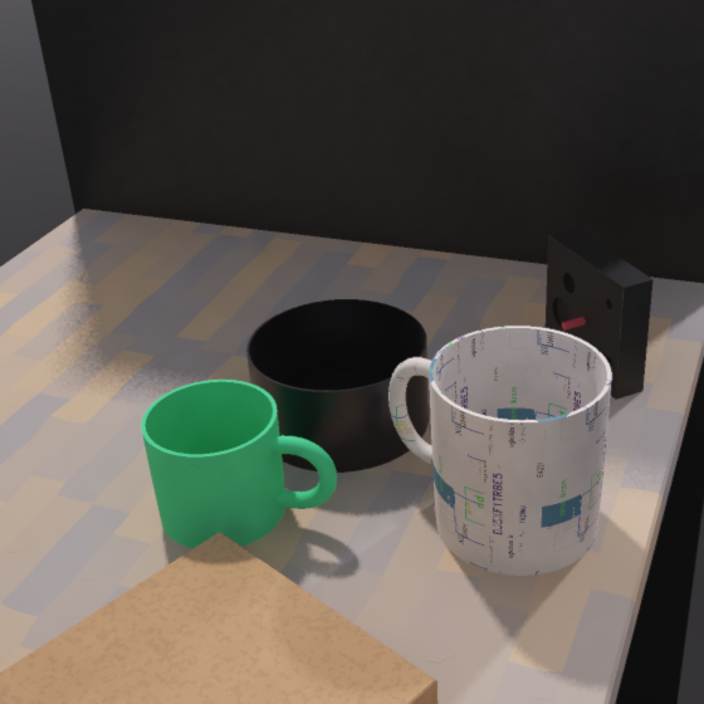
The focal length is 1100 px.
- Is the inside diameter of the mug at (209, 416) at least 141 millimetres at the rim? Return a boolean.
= False
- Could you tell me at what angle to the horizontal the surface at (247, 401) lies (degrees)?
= 90
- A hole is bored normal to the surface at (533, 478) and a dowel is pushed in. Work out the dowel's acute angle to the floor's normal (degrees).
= 89
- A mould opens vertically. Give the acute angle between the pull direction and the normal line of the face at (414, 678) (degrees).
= 0
